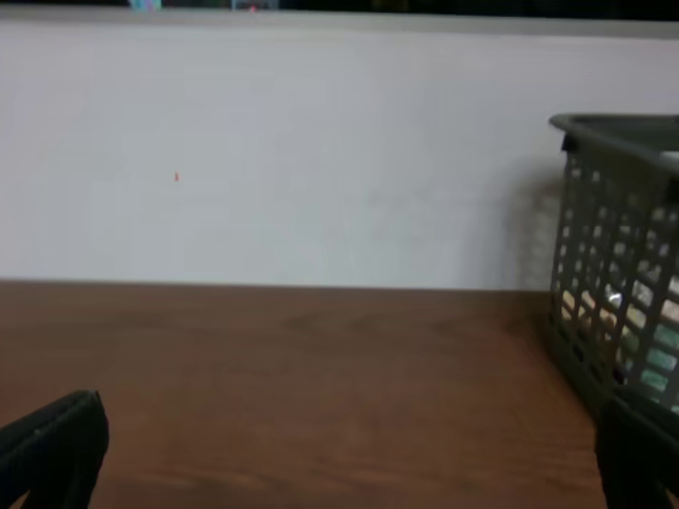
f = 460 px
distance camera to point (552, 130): 62.2 cm
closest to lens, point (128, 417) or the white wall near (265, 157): point (128, 417)
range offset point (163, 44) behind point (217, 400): 8.8 cm
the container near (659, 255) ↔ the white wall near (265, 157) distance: 45.8 cm
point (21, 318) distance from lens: 59.5 cm
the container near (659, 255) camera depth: 36.1 cm
